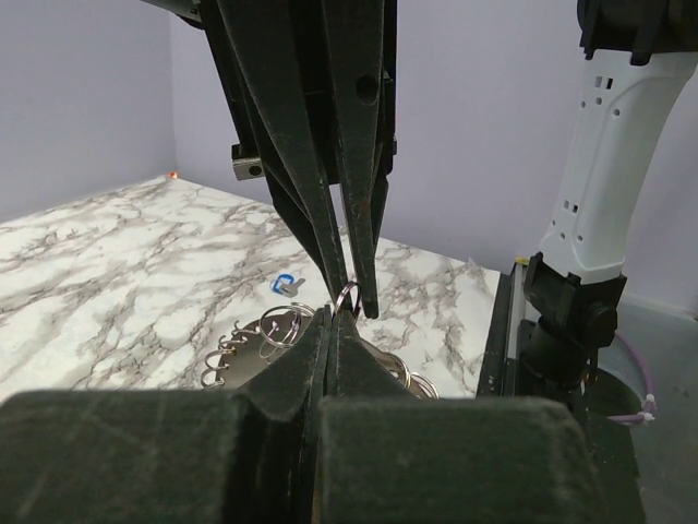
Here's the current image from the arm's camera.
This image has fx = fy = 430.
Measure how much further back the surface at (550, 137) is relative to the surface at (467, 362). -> ~16.8 cm
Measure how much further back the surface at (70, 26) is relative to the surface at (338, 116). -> ~49.6 cm
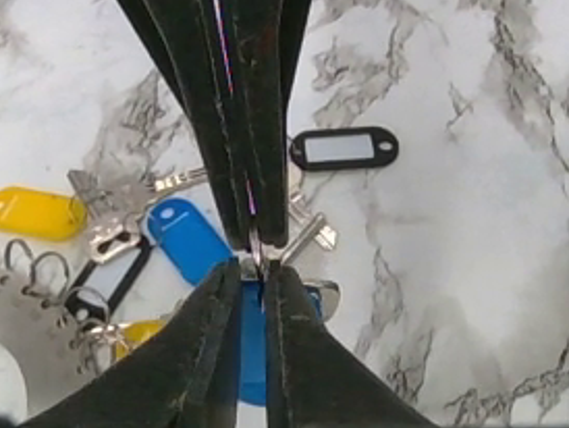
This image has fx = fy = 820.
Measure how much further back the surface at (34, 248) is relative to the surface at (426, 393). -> ~4.6 cm
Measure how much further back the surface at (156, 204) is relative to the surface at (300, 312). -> ~23.3 cm
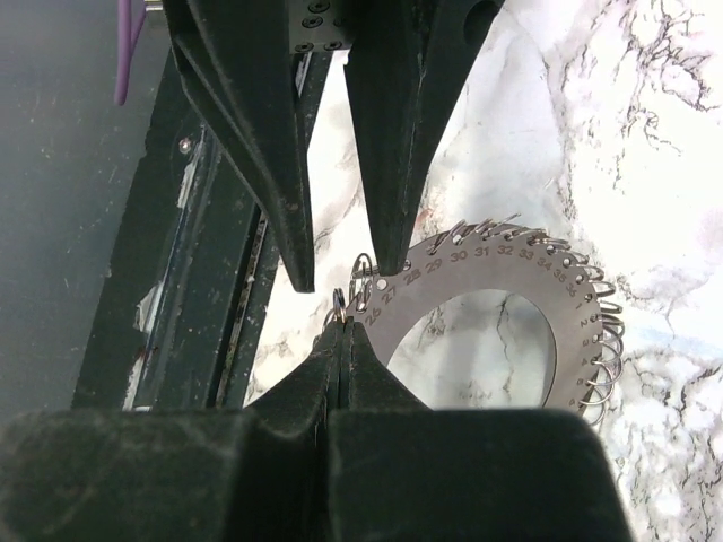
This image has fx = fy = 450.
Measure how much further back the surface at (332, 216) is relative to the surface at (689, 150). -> ~6.9 cm
